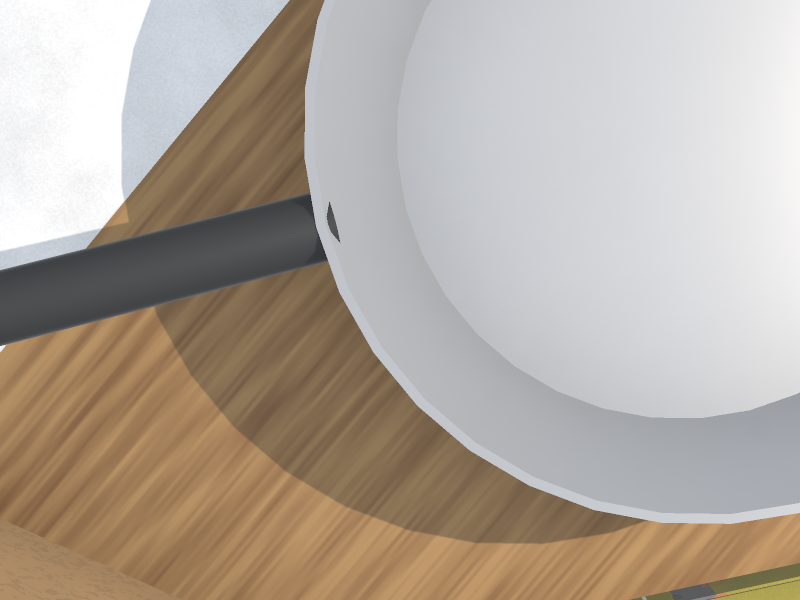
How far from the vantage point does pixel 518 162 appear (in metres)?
0.484

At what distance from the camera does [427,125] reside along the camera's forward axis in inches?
19.06

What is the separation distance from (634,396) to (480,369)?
0.054 m

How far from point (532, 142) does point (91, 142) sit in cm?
14.6

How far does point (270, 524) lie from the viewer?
0.495 metres

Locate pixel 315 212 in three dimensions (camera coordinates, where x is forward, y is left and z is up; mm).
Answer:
(445, 25, 26)

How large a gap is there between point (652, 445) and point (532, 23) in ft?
0.467

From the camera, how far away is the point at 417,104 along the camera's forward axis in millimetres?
484

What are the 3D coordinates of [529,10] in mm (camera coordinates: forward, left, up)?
(482, -42, 94)

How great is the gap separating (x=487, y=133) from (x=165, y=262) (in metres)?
0.117

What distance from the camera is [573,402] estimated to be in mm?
485

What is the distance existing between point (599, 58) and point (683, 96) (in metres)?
0.030

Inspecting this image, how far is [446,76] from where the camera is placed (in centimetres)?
48.3

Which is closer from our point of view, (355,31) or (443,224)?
(355,31)

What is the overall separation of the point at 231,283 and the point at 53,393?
0.088 m

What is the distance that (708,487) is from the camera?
0.457 metres

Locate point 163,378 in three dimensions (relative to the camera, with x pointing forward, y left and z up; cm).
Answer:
(49.4, 7.9, -2.6)

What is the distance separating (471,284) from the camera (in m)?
0.486

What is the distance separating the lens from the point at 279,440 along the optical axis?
1.621 ft

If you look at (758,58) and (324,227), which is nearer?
(324,227)
